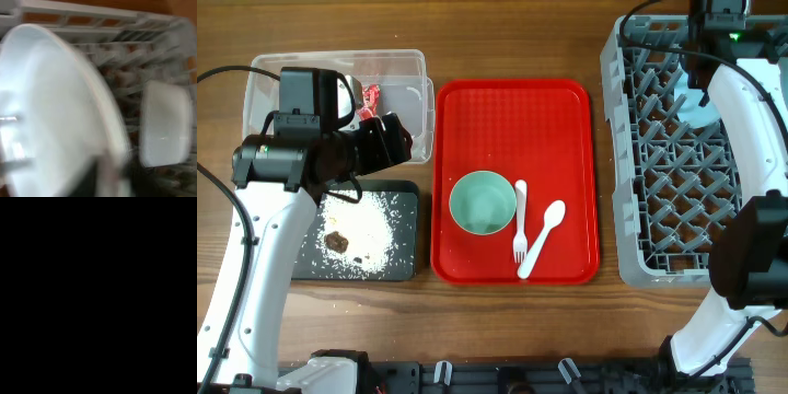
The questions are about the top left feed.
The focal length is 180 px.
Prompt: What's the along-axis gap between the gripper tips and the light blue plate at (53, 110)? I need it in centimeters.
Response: About 5.7 cm, forward only.

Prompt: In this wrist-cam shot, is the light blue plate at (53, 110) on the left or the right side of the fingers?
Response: Left, no doubt.

